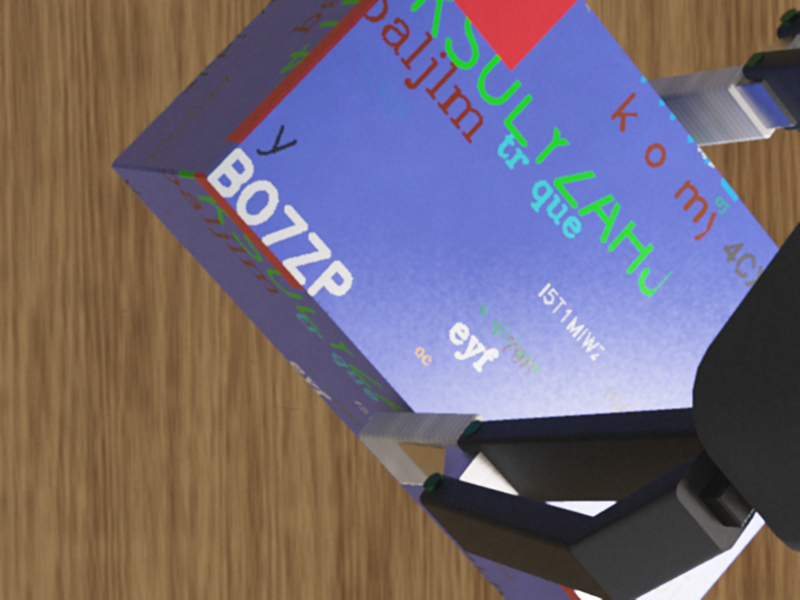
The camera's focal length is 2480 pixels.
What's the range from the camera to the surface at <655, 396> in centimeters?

58.0cm

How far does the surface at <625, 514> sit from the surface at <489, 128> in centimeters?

12.5cm

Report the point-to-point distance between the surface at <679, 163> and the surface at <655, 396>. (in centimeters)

5.5cm

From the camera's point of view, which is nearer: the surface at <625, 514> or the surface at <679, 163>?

the surface at <625, 514>

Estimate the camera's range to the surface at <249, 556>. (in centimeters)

185.9cm

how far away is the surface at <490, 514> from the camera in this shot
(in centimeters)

49.2cm

